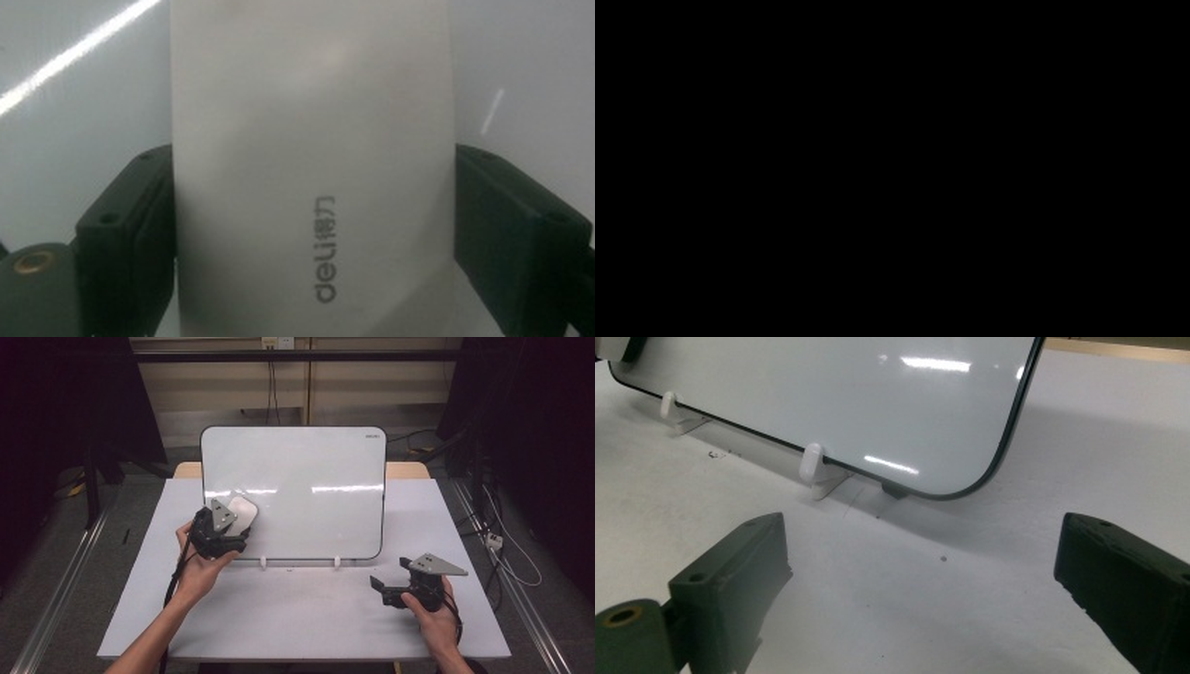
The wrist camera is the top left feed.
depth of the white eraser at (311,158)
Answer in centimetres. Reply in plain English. About 9.1 centimeters.
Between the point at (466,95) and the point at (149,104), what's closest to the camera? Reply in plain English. The point at (149,104).
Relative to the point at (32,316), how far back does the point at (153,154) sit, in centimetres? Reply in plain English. I'd say 4.1 centimeters.
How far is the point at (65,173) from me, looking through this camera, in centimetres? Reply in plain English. I'd estimate 10.5 centimeters.
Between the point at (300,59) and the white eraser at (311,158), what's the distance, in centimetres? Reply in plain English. Around 2.1 centimeters.
